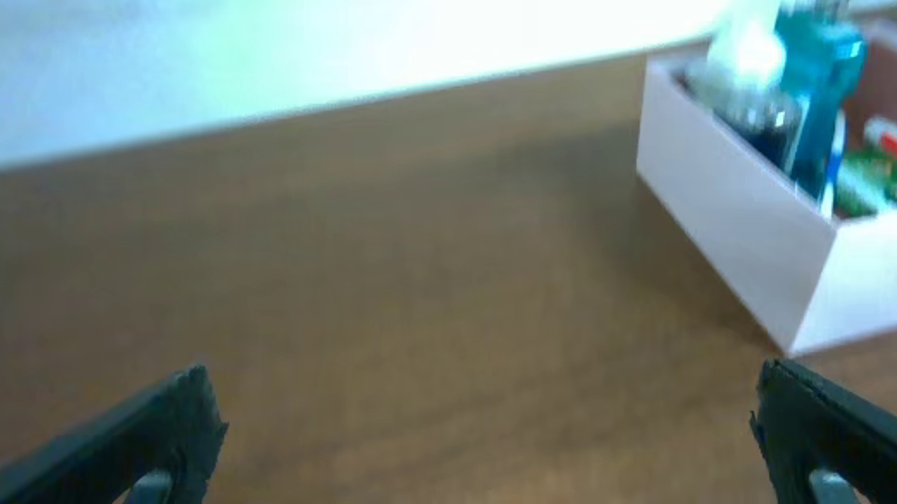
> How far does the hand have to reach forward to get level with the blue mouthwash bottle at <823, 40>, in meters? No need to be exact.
0.25 m
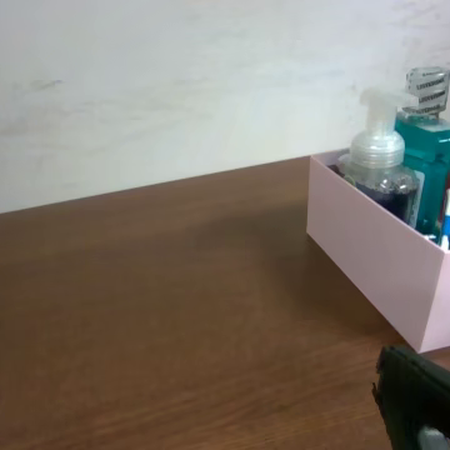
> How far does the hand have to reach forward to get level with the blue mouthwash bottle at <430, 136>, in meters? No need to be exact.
0.26 m
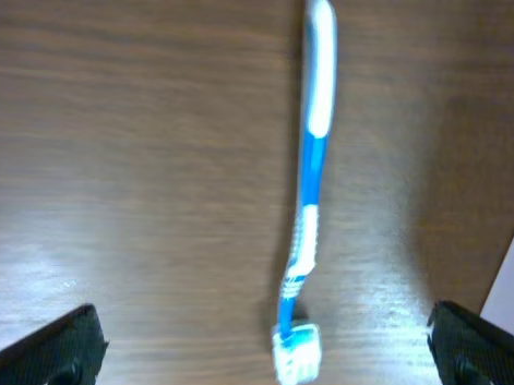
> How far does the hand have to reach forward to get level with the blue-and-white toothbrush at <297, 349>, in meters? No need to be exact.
0.07 m
